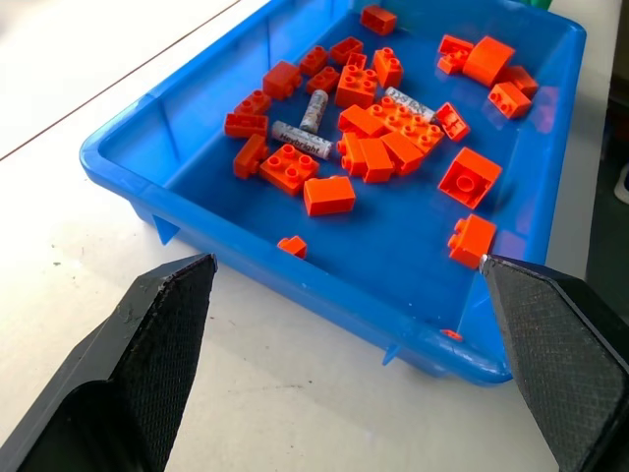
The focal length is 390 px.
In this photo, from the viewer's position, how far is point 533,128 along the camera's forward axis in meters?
0.293

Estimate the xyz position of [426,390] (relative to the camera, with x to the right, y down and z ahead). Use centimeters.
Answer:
(5.9, 7.9, 20.2)

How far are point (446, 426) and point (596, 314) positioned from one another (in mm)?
153

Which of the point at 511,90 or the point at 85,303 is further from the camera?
the point at 511,90

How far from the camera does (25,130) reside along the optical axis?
0.243 m

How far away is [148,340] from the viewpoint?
0.213 ft

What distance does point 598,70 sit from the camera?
405mm

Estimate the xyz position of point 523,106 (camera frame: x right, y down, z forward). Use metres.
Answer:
(0.178, -0.114, 0.327)

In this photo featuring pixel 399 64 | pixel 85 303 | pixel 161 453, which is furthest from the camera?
pixel 399 64

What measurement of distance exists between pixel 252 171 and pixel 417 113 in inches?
5.54

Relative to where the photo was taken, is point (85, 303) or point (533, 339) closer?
point (533, 339)

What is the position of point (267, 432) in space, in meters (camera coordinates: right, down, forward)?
(-0.022, 0.090, 0.181)

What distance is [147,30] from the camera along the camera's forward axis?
32.4 cm

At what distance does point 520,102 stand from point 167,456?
1.184ft

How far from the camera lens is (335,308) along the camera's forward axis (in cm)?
17.3

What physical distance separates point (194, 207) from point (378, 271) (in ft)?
0.380

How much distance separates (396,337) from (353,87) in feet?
0.686

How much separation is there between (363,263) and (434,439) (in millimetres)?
102

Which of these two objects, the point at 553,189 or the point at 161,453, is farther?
the point at 553,189

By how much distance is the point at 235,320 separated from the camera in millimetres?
215

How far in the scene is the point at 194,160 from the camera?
26.5 cm

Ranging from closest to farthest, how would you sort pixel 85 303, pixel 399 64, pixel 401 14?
pixel 85 303, pixel 399 64, pixel 401 14

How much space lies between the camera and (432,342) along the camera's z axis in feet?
0.540
